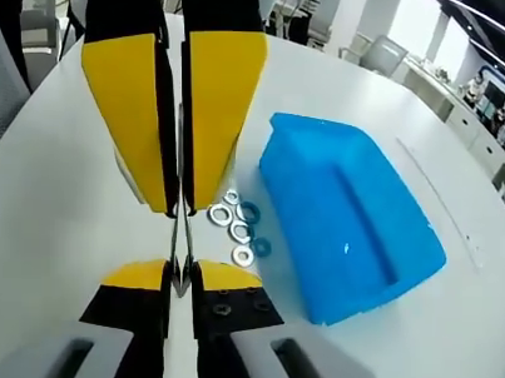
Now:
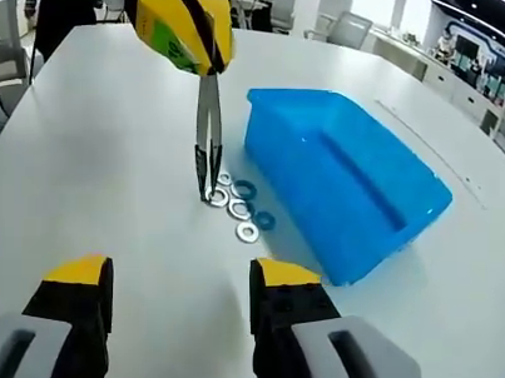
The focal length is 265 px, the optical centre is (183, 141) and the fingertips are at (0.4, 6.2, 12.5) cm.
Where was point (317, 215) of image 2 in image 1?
[312, 252]
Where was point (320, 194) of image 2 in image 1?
[320, 236]
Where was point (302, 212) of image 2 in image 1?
[299, 245]
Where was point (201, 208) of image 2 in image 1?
[202, 224]
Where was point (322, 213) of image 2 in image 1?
[318, 254]
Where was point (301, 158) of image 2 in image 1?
[310, 191]
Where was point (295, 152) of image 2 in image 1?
[305, 184]
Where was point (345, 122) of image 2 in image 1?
[361, 161]
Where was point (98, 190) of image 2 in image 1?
[108, 187]
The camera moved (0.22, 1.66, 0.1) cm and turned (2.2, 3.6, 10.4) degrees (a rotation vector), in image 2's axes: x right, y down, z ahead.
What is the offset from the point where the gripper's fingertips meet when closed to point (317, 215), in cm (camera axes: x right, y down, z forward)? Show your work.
Same point in image 1: (312, 252)
Lens distortion: too large to triangulate
Depth by eye ≈ 14.5 cm
Right of the camera ≈ 8.3 cm
Down from the camera ≈ 4.6 cm
Offset = (right, down, depth) − fingertips = (8.3, 4.6, 14.5) − (0.4, 6.2, 12.5) = (7.9, -1.6, 2.0) cm
If I closed now, would that point be between the fingertips? no
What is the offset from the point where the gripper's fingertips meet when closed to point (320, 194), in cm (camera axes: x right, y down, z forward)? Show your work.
Same point in image 1: (320, 236)
Lens distortion: too large to triangulate
Depth by eye ≈ 14.3 cm
Right of the camera ≈ 8.3 cm
Down from the camera ≈ 3.2 cm
Offset = (right, down, depth) − fingertips = (8.3, 3.2, 14.3) − (0.4, 6.2, 12.5) = (7.9, -3.0, 1.8) cm
If I closed now, would that point be between the fingertips? no
